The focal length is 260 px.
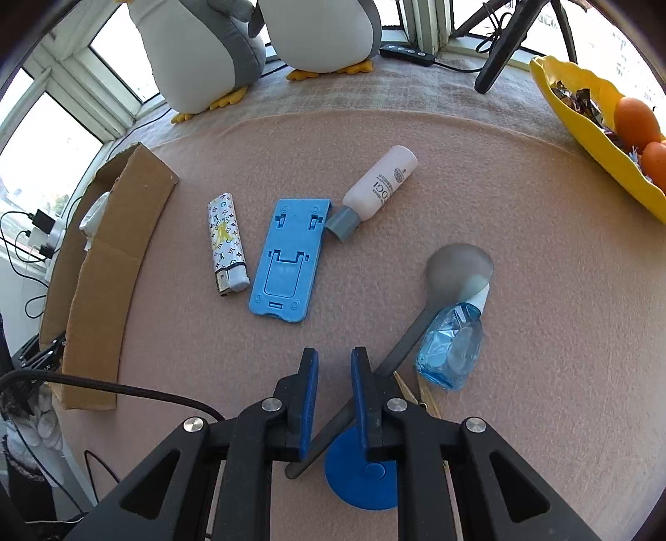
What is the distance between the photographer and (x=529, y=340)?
0.11 meters

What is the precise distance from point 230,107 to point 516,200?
1.088ft

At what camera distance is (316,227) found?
150 mm

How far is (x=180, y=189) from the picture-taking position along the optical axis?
21.6 centimetres

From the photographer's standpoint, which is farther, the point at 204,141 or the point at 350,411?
the point at 204,141

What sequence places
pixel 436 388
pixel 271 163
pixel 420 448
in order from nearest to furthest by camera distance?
pixel 420 448 → pixel 436 388 → pixel 271 163

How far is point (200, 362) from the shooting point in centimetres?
15.1

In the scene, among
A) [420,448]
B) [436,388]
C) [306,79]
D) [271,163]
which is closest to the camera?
[420,448]

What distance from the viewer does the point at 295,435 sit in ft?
0.23

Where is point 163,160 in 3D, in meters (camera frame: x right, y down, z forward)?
(-0.226, -0.170, 0.254)

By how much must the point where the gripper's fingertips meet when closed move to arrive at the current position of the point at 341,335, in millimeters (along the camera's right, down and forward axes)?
(3, -12, 5)

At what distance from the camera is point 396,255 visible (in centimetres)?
13.9

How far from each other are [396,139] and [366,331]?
0.14m

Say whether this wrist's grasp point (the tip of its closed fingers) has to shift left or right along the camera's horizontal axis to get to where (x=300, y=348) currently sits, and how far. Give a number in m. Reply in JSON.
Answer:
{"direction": "left", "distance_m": 0.020}

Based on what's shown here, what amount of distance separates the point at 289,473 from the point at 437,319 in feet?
0.38

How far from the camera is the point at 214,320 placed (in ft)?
0.52

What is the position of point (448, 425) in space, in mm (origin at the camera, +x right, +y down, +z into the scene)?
(38, 45, 71)

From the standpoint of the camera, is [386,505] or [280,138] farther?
[280,138]

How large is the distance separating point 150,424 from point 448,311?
229 millimetres

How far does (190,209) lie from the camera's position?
199mm

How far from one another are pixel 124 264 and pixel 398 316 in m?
0.23

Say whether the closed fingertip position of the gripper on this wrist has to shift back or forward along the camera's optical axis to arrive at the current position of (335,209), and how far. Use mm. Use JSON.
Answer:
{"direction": "forward", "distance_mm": 29}

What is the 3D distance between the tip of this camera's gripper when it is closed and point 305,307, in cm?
3.3

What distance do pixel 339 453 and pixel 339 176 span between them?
0.17m

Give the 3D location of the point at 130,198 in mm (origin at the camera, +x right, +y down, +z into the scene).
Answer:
(-183, -82, 168)

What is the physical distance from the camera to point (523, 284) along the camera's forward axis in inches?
4.56

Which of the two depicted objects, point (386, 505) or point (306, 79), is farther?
point (306, 79)
